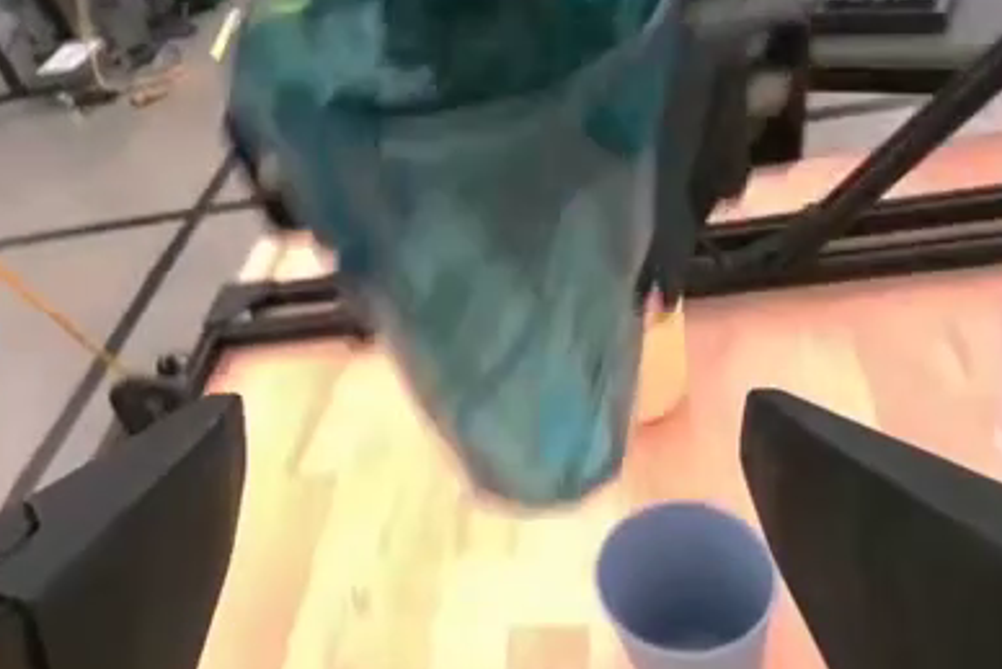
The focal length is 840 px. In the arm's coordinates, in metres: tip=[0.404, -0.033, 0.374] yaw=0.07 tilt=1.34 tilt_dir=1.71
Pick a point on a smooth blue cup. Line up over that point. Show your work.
Smooth blue cup: pixel (688, 577)
Where the gripper would land: below the picture
Error right in the picture ≈ 0.049 m
Error up in the picture ≈ 0.193 m
Picture right, in the arm's axes = (cos(yaw), sin(yaw)) = (cos(0.07), sin(0.07)) = (0.998, 0.070)
Picture up, in the arm's axes = (-sin(yaw), cos(yaw)) = (-0.070, 0.998)
Move = error right × picture right + error up × picture up = 0.049 × (0.998, 0.070) + 0.193 × (-0.070, 0.998) = (0.035, 0.196) m
Goal = tip + move = (0.404, -0.033) + (0.035, 0.196) = (0.439, 0.163) m
Length of the move = √(0.035² + 0.196²) = 0.199 m
Already lined up (within 0.02 m)? 0.199 ≥ 0.02, so no
